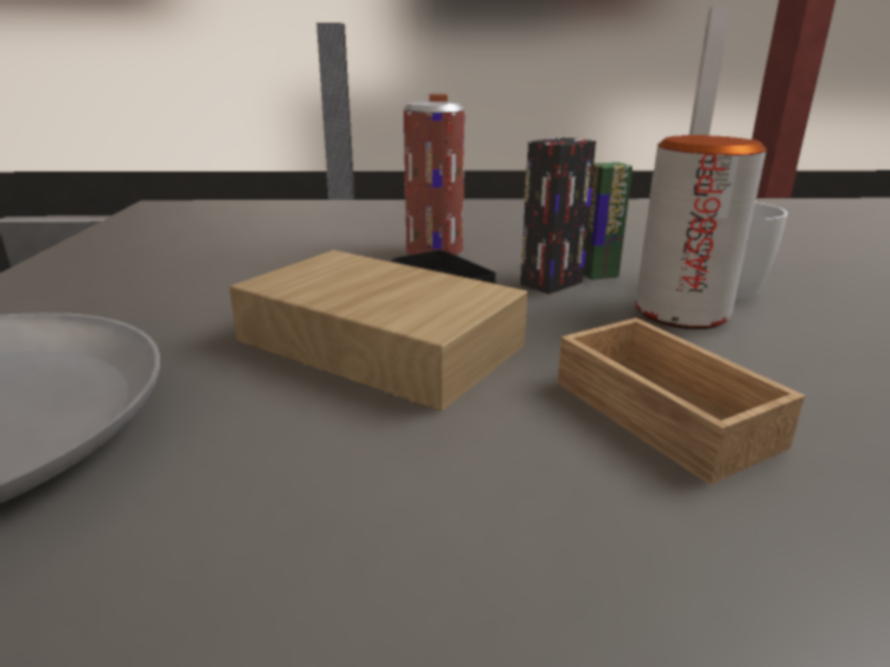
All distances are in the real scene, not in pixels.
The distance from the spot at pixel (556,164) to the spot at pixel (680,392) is 0.19 metres.
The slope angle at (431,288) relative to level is 0°.
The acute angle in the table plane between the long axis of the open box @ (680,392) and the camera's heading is 29°.
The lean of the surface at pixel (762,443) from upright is 0°.
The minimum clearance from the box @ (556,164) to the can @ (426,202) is 0.08 metres.
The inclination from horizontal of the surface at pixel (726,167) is 90°.
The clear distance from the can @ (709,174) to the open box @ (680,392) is 0.07 metres.
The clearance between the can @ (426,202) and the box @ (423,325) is 0.11 metres.
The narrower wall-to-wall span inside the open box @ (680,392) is 0.05 metres.
